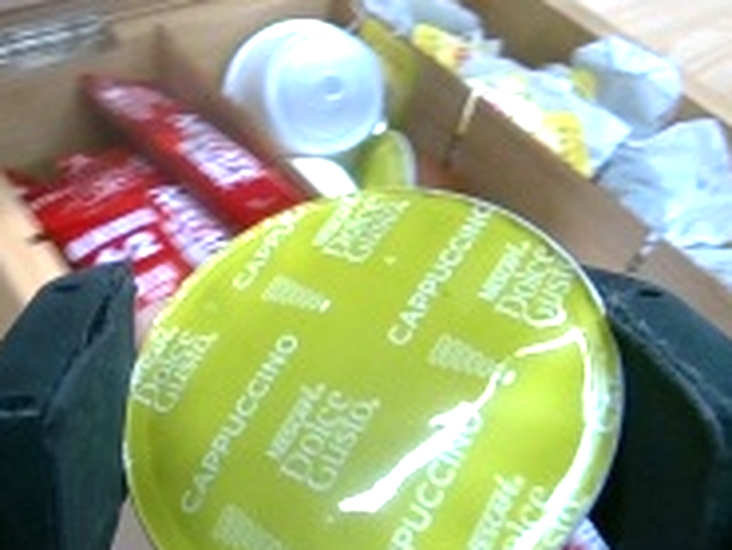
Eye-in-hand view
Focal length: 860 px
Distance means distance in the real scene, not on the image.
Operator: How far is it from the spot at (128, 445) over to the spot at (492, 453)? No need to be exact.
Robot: around 4 centimetres
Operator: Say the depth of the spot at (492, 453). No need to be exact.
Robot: around 8 centimetres
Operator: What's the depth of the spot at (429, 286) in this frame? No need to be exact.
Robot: around 9 centimetres
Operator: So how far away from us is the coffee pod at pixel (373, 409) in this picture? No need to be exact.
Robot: around 8 centimetres
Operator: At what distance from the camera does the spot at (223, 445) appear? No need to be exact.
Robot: around 8 centimetres
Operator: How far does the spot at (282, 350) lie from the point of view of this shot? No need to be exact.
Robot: around 8 centimetres
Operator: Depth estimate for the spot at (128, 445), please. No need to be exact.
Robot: around 8 centimetres
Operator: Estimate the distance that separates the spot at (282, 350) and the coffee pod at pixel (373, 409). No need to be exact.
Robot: around 1 centimetre
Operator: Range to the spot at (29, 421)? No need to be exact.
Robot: around 7 centimetres
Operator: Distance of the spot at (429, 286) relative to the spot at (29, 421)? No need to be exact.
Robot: around 4 centimetres
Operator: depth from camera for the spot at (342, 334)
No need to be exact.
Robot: around 8 centimetres
